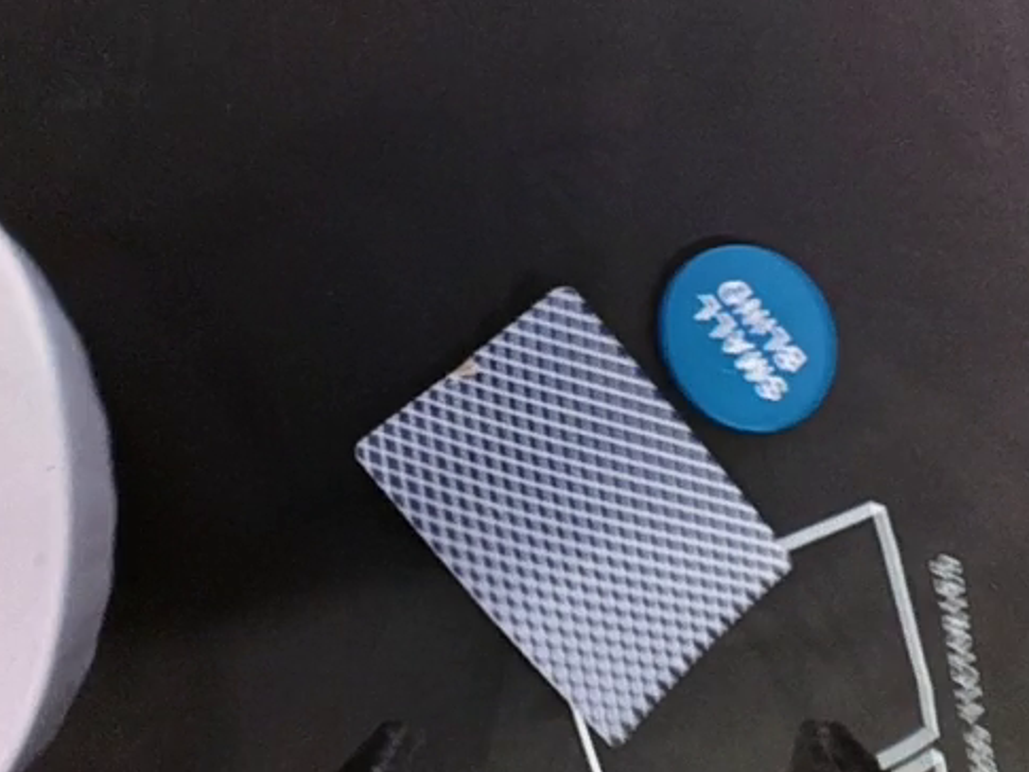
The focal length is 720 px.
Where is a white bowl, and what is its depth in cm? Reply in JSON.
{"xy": [24, 448], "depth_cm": 7.9}
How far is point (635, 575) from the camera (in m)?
0.16
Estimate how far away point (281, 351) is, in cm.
15.1
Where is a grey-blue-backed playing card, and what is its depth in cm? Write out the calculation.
Position in the image: (556, 484)
Opposite edges: (461, 368), (699, 653)
Apparent size = √((699 − 461)² + (653 − 368)²) = 371 px
True size ≈ 8.5 cm
Depth = focal length × true size ÷ apparent size = 720 × 8.5 ÷ 371 = 16.5 cm
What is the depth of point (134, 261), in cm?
14.4
